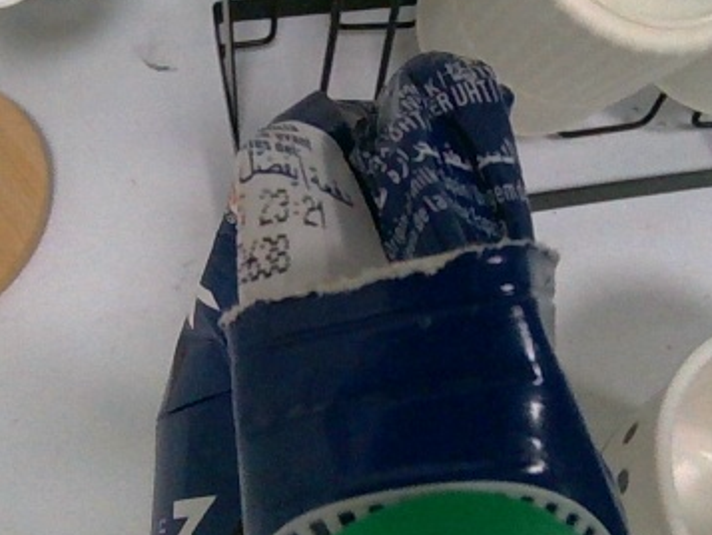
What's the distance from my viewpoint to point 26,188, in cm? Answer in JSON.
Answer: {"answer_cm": 30.0}
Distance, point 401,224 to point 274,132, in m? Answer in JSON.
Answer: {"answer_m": 0.016}
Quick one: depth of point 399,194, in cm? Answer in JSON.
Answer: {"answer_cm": 6.4}
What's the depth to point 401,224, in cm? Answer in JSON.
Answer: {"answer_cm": 6.3}
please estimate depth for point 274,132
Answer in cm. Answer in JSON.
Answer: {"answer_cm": 7.0}
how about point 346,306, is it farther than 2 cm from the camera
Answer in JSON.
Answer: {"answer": true}
